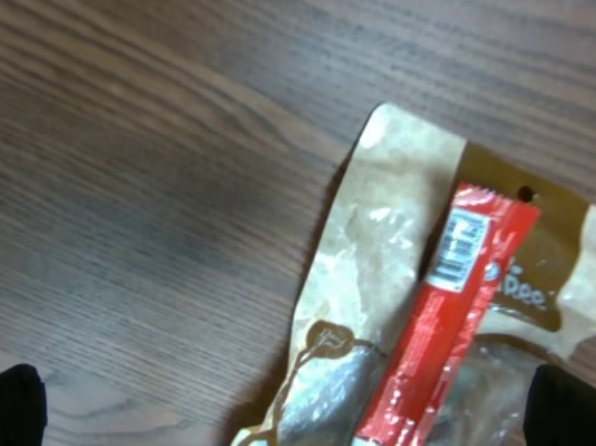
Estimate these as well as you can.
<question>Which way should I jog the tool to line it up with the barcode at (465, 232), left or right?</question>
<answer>right</answer>
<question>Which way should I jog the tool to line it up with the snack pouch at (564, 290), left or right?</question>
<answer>right</answer>
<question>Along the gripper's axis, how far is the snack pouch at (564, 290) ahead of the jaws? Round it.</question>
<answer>roughly 12 cm</answer>
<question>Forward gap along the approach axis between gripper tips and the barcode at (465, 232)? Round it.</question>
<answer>roughly 10 cm</answer>
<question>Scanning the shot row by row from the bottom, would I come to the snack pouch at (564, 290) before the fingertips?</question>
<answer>no</answer>
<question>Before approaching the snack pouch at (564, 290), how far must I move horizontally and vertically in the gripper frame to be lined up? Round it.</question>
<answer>right: 13 cm, down: 6 cm</answer>
